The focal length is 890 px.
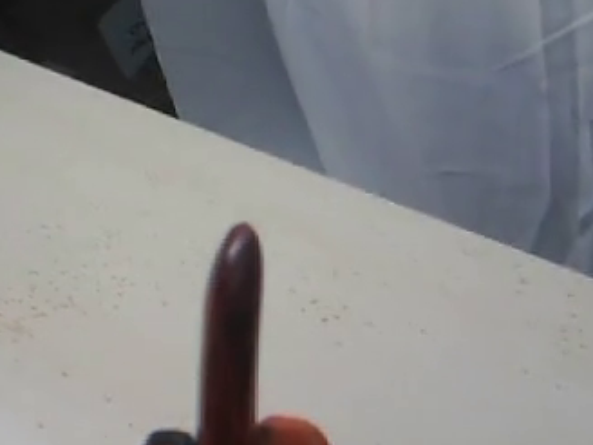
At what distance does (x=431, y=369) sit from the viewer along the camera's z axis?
1.189 ft

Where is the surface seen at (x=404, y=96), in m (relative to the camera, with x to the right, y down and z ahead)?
(0.070, -0.082, 0.598)

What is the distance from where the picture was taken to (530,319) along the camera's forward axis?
1.260 ft

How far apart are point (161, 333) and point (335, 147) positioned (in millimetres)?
341

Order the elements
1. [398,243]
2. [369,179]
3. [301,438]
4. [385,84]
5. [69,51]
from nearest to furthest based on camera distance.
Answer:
[301,438] → [398,243] → [385,84] → [369,179] → [69,51]

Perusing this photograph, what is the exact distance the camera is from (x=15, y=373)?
37.2 centimetres

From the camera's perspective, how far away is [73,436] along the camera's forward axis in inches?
13.43

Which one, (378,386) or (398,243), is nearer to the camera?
(378,386)

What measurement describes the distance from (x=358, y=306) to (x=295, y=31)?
0.333 meters

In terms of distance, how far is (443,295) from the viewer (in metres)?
0.399

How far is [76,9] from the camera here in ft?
2.624

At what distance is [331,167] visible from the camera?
717 millimetres

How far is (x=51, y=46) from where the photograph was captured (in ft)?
2.639

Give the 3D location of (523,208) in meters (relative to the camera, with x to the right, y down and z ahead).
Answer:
(0.142, -0.008, 0.577)

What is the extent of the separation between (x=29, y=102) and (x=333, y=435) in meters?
0.347

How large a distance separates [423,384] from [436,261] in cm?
7.9

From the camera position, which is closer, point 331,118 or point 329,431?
point 329,431

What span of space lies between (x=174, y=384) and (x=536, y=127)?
28.7 cm

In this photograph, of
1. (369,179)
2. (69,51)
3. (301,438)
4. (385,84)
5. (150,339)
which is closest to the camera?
(301,438)

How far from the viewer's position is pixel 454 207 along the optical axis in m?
0.615

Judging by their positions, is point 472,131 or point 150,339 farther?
point 472,131

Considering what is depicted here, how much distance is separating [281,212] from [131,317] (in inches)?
4.05

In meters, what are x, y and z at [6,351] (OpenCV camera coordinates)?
(-0.128, 0.057, 0.384)
